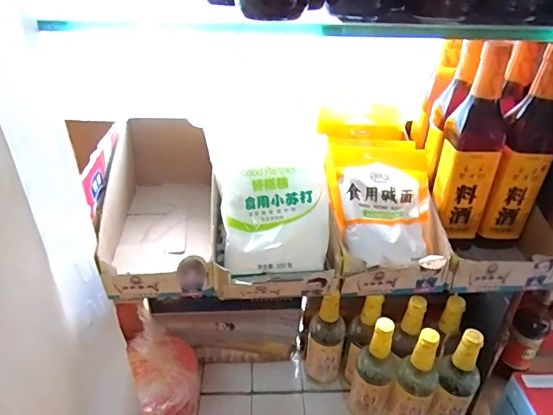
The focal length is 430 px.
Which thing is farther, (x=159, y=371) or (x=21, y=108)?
(x=159, y=371)

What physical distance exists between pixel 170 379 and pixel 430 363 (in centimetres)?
44.3

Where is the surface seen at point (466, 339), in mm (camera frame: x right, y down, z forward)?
(295, 205, 662)

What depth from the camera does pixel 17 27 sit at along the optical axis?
32.3 cm

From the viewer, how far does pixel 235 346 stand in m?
0.853

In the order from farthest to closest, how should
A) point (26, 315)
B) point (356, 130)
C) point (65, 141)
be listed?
point (356, 130) → point (65, 141) → point (26, 315)

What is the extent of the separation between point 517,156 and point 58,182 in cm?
49.8

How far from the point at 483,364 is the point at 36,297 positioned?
0.664m

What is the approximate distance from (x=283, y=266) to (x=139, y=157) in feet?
1.045

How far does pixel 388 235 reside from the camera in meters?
0.513

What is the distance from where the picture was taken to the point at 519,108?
1.666ft

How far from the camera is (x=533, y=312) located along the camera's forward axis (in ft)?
2.566

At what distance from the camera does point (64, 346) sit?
0.381 metres

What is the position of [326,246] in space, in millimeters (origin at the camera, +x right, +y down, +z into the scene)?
(61, 48, 521)

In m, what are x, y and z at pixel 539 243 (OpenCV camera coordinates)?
(0.350, 0.048, 0.568)

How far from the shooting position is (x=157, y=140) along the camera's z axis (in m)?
0.682

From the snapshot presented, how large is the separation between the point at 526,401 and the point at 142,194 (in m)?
0.647

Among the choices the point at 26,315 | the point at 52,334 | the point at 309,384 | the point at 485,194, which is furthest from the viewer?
the point at 309,384

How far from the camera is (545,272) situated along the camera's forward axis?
1.642ft

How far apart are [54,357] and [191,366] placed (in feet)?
1.473

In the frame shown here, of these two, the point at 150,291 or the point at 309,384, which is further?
the point at 309,384

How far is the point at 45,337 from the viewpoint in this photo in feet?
1.142

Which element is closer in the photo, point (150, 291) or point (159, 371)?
point (150, 291)
